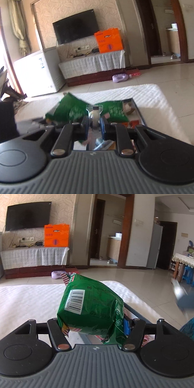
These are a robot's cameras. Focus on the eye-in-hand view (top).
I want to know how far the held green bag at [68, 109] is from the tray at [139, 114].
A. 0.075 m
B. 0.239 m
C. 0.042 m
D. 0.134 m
B
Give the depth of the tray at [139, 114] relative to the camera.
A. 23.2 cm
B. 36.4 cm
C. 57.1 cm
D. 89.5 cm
B
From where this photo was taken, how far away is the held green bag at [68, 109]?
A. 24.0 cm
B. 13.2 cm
A
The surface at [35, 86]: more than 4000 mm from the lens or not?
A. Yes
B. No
B
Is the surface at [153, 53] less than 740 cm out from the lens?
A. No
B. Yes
B
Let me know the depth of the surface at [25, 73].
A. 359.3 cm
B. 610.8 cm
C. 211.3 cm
C
